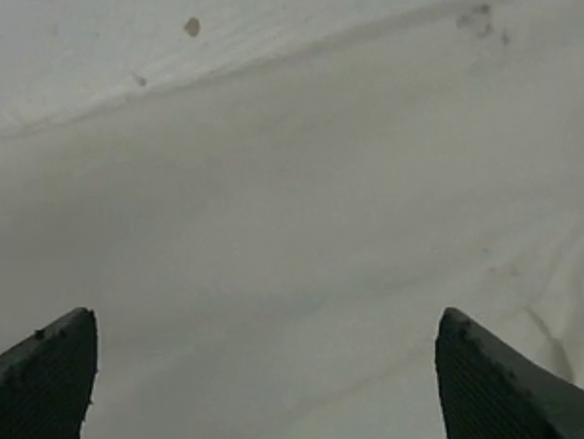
The depth of point (134, 333) is 22.6 centimetres.
The depth of point (287, 6) is 24.5 centimetres.
Point (33, 388) lies at roughly 11.4 centimetres from the camera.
